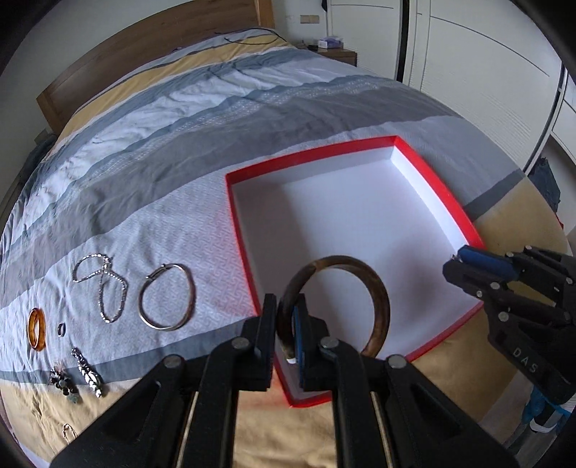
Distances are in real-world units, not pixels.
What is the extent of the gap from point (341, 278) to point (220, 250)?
0.116m

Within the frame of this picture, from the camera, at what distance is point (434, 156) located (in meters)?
0.248

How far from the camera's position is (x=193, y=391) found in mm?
64

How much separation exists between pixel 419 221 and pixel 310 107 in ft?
0.886

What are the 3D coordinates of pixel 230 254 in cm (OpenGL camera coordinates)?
(-5.1, -1.1, -20.4)

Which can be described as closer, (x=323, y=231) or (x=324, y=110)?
(x=323, y=231)

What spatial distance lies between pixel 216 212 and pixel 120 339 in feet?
0.579

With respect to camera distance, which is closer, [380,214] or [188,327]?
[188,327]

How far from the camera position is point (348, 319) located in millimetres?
166

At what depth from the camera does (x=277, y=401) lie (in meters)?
0.136

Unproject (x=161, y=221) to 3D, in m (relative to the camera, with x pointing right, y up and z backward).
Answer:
(-0.149, 0.025, -0.235)

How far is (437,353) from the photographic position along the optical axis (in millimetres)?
135

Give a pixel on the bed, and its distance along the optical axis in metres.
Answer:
(180, 162), 0.291 metres

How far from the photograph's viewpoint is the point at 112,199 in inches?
10.76

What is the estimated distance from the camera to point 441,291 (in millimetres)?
167

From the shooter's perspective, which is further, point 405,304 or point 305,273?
point 405,304

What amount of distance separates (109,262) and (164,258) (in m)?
0.094

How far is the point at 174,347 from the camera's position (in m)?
0.164
